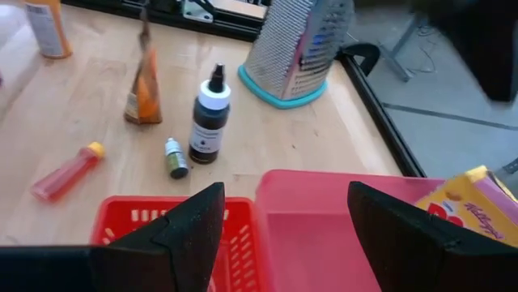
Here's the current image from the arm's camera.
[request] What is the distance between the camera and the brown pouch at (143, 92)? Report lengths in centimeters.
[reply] The depth is 26.6 cm.
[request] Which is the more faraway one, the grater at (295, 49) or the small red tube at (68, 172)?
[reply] The grater is farther.
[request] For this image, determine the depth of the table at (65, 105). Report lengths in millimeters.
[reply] 296 mm, roughly.
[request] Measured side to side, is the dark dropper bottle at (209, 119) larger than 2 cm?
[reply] yes
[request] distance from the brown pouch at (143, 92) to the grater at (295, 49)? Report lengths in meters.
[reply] About 0.200 m.
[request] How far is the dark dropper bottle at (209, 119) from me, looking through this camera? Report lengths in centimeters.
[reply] Estimated at 24.8 cm.
